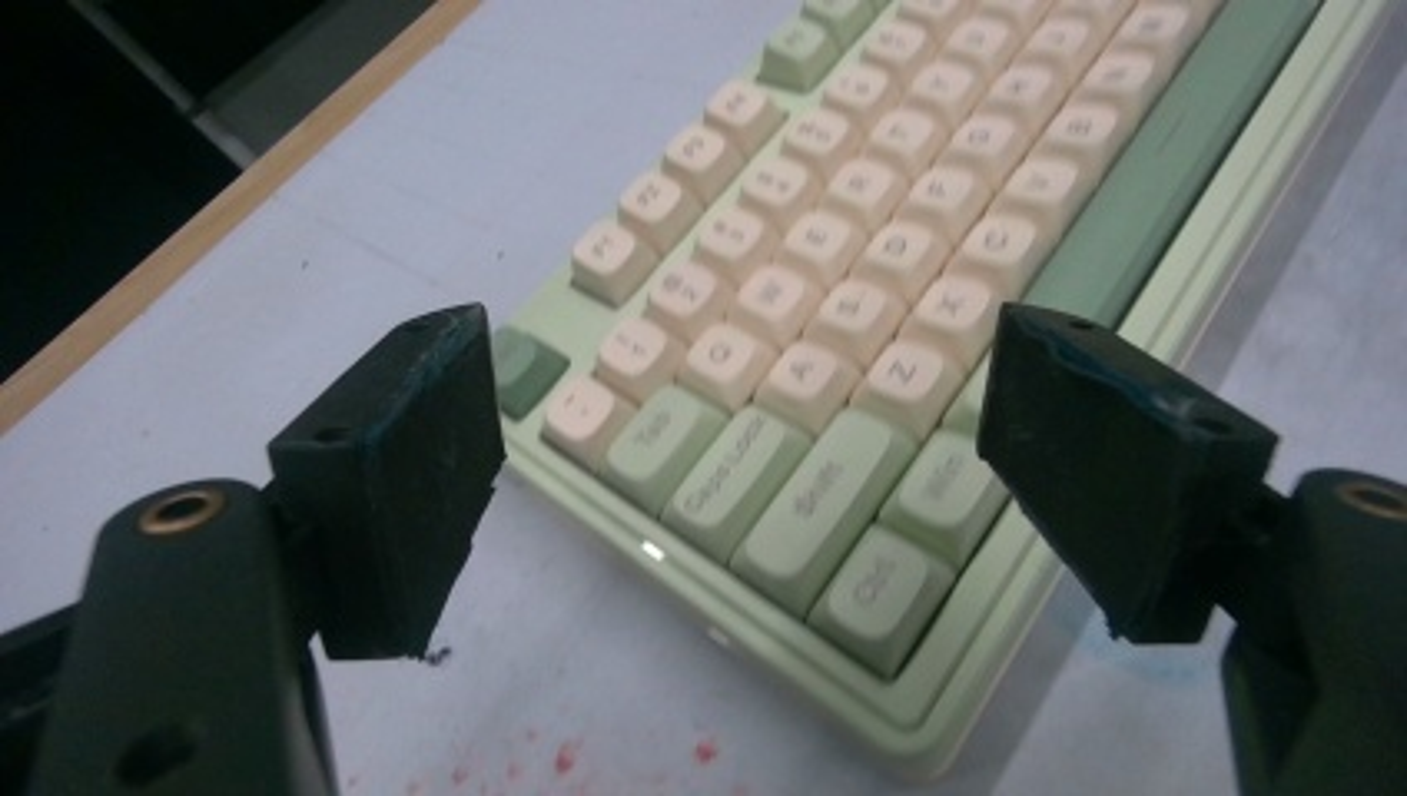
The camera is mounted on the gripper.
camera-to-keyboard at (960, 157) distance = 171 mm
the Ctrl key at (890, 585) width across = 16 mm
the green space bar at (1100, 263) or the Ctrl key at (890, 585) nearer camera = the Ctrl key
